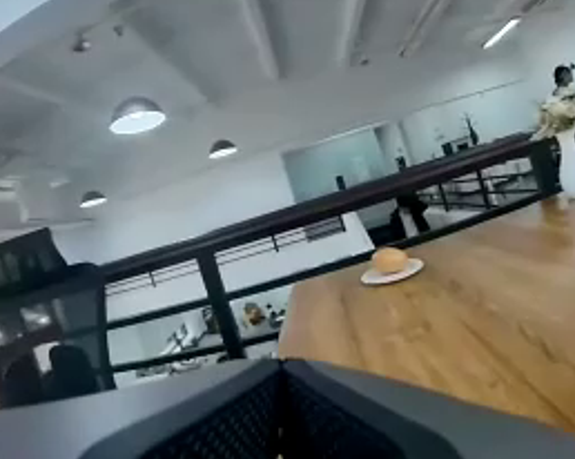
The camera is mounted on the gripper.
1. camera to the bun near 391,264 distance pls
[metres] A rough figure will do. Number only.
0.79
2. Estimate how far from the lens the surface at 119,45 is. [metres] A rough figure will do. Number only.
3.55
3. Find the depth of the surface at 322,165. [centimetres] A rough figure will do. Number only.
713
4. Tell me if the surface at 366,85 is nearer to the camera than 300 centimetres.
no
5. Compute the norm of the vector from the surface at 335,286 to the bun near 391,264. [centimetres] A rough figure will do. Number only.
16
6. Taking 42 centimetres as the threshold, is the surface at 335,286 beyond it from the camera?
yes
